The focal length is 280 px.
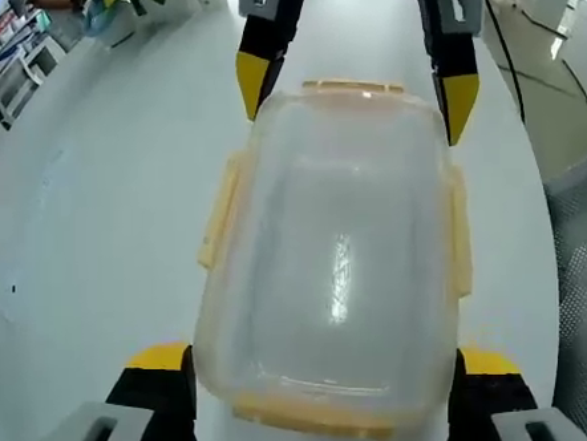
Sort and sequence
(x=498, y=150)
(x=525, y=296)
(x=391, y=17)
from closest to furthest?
(x=525, y=296)
(x=498, y=150)
(x=391, y=17)

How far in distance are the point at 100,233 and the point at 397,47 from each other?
0.39 metres

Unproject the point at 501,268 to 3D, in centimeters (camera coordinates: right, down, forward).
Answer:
(14.9, 3.6, 16.0)

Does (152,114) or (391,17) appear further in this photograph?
(391,17)

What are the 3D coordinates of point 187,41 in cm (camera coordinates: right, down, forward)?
(-18.2, -28.9, 36.9)

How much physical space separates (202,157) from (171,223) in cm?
6.7

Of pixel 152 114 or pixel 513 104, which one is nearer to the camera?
pixel 513 104

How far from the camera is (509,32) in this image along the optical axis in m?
1.49

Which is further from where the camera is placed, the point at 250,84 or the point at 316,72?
the point at 316,72

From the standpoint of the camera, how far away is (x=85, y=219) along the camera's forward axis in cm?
24.2

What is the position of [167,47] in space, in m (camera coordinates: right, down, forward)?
(-0.223, -0.291, 0.377)

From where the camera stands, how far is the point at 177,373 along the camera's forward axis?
0.266ft

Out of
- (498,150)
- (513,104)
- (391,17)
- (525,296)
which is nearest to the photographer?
(525,296)

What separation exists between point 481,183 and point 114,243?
1.063 feet

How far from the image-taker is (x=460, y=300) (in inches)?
6.19

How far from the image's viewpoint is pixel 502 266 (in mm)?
160

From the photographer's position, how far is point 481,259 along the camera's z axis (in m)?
0.17

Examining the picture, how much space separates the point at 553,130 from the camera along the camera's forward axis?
104.8 centimetres

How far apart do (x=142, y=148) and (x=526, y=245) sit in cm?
37.4

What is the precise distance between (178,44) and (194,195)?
0.33 m

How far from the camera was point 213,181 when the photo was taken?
0.752 feet

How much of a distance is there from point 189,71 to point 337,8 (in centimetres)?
24.8

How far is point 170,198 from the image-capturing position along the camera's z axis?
230 mm
